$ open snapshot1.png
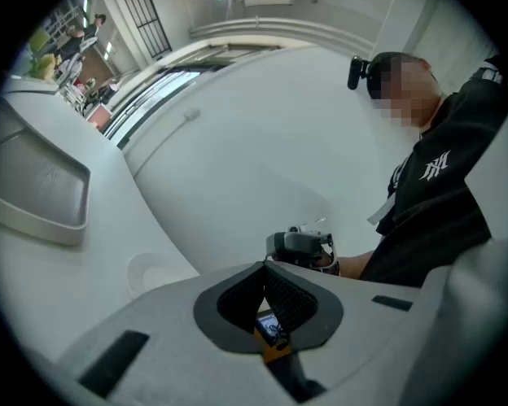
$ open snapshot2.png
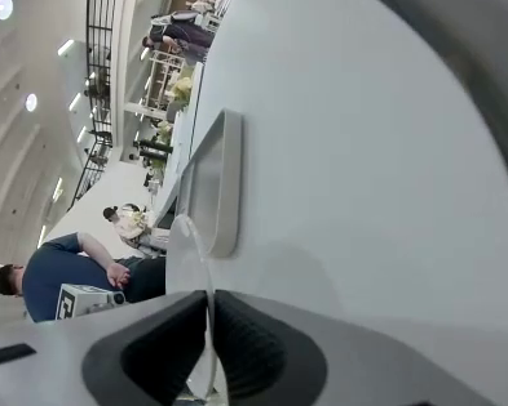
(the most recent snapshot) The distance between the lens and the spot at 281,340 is 64 mm.
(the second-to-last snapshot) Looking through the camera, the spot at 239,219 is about 497 mm away.
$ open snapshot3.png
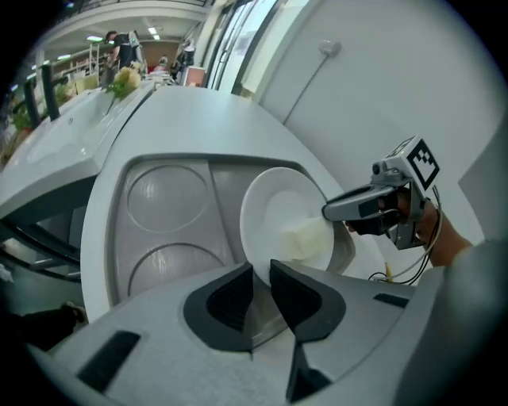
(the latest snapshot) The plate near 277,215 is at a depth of 142 mm.
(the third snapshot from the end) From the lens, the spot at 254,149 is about 565 mm away.
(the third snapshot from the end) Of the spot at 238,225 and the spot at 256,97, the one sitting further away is the spot at 256,97.
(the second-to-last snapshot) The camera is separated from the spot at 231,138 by 277 mm.
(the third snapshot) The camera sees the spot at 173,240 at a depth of 92 mm.
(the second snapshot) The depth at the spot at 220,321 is 90 mm.
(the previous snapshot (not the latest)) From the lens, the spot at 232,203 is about 253 mm away.
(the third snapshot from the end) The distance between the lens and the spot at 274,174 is 524 mm.
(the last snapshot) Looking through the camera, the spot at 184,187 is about 124 mm away.
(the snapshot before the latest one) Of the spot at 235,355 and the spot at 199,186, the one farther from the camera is the spot at 199,186.
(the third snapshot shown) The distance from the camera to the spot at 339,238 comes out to 189 mm.
